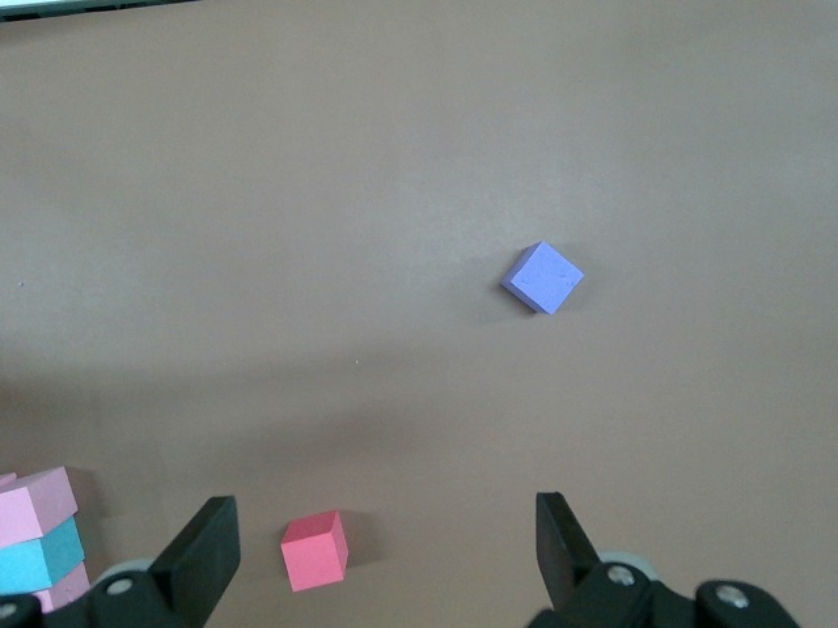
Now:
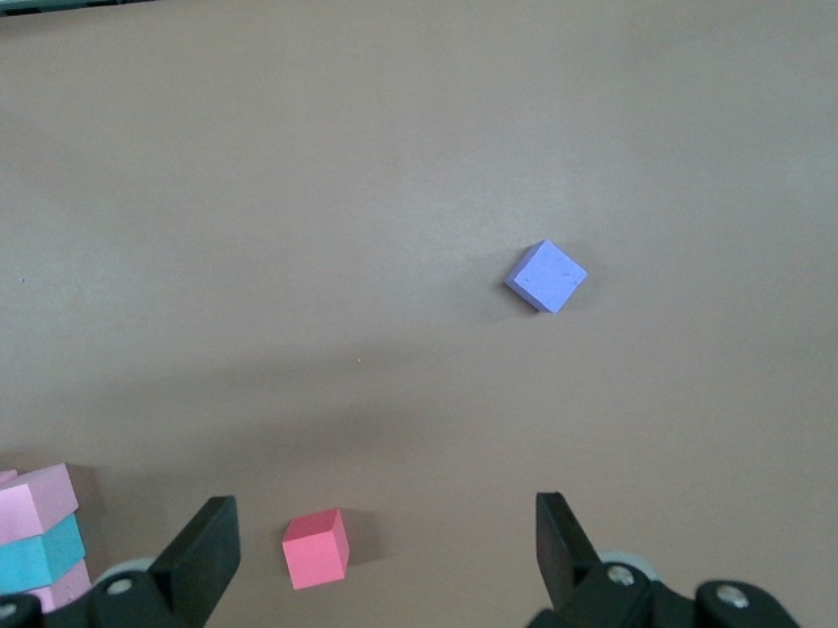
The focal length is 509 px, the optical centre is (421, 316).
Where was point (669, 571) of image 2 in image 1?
[669, 570]
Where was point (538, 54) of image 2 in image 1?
[534, 57]
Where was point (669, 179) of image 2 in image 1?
[665, 181]
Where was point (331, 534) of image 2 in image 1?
[330, 536]
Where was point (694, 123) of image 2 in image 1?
[689, 125]
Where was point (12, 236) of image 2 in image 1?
[11, 240]
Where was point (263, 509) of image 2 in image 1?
[262, 511]
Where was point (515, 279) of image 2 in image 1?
[512, 280]
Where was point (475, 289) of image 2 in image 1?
[473, 291]
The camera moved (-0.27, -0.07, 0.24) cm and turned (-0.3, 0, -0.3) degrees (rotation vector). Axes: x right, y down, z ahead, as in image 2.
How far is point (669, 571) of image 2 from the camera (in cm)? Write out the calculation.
In image 1: (669, 570)
Lens distortion: small
Without the rotation = (669, 570) rotated by (0.3, 0, 0.3) degrees = (667, 568)
Parallax in y = 568 - 571 = -3 px, too small to triangulate
Depth ≈ 64.5 cm
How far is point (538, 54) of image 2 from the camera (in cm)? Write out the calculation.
In image 1: (534, 57)
Lens distortion: small
Without the rotation = (534, 57) rotated by (0.3, 0, 0.3) degrees = (536, 54)
Parallax in x = 536 - 538 = -2 px, too small to triangulate
Depth ≈ 60.0 cm
